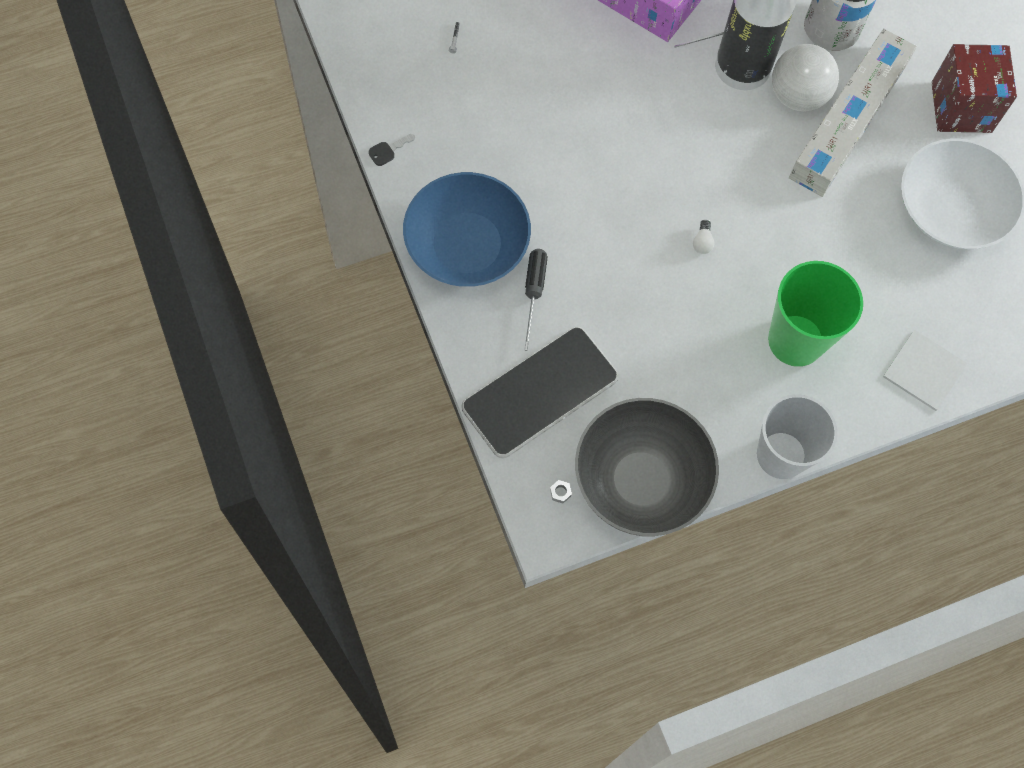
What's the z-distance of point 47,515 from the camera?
2.23 metres.
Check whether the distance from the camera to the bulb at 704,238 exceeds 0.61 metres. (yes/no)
Yes.
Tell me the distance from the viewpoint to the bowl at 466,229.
1.42 metres.
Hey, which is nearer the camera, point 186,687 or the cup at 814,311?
The cup at 814,311.
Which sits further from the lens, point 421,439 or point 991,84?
Point 421,439.
